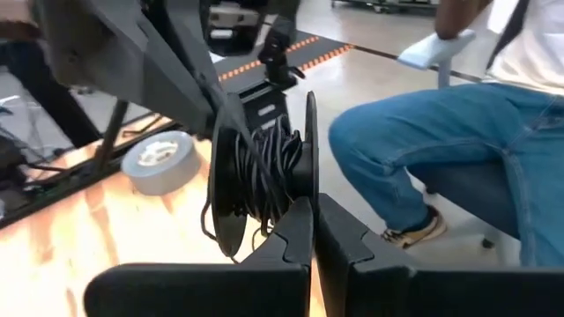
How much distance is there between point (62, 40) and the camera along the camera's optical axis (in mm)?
115

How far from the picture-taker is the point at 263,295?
1.38 inches

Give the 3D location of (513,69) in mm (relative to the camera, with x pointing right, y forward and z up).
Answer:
(562, 693, 226)

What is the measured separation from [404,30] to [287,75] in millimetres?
2645

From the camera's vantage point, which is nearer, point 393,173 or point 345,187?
point 393,173

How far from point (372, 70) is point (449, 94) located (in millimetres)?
1786

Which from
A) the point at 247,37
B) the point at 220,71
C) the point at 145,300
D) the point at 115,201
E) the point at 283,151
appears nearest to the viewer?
the point at 145,300

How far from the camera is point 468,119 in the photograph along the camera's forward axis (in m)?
0.674

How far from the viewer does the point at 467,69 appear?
204.0 centimetres

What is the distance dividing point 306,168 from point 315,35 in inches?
130.98

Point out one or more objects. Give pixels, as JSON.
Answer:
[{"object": "thin black cord", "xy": [268, 172]}]

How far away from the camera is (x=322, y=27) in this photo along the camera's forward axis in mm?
3279

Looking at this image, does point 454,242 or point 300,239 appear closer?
point 300,239

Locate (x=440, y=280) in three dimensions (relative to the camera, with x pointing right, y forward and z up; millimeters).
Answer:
(19, 35, -15)

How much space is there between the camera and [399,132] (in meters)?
0.661

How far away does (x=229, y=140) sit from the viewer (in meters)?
0.119

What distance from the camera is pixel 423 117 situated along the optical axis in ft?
2.179

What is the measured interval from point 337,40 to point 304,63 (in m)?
0.565
